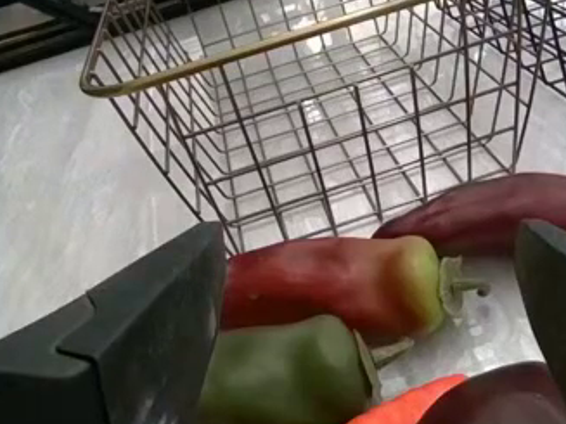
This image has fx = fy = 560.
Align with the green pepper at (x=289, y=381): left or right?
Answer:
left
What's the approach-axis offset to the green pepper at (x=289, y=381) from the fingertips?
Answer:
about 6.5 cm
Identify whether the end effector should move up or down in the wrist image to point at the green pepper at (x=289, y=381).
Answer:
down
